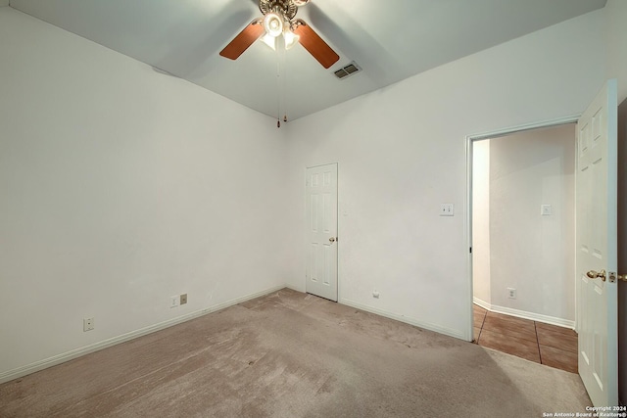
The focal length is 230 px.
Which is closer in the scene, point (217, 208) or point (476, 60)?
point (476, 60)

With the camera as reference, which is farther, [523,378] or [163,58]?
[163,58]

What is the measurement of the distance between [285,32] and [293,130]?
2.11 meters

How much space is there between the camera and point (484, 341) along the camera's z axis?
7.74ft

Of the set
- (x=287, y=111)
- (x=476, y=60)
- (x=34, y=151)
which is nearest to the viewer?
(x=34, y=151)

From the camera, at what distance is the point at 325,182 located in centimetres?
355

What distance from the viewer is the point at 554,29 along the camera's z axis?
1971mm

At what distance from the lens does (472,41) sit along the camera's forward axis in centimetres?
217

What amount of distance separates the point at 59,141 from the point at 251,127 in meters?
2.12

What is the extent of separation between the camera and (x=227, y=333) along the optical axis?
2527 mm

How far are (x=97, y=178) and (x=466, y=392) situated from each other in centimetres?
369

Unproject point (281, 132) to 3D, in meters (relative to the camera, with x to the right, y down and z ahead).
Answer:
(-0.57, -1.36, 4.04)

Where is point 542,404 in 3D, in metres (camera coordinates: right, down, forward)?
(1.58, 1.35, 1.56)

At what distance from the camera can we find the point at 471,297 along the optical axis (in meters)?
2.34

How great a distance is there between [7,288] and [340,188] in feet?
11.1

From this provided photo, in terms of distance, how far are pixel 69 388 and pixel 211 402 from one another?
3.81 feet

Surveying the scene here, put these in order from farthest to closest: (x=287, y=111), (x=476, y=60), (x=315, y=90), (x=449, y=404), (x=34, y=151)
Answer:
(x=287, y=111) > (x=315, y=90) > (x=476, y=60) > (x=34, y=151) > (x=449, y=404)

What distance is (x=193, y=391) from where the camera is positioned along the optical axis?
171 centimetres

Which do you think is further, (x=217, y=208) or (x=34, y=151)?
(x=217, y=208)

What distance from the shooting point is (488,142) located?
320cm

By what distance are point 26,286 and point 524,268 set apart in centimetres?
522

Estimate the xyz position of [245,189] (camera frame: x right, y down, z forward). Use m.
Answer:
(-1.05, -0.30, 3.48)

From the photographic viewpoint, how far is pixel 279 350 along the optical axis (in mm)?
2203
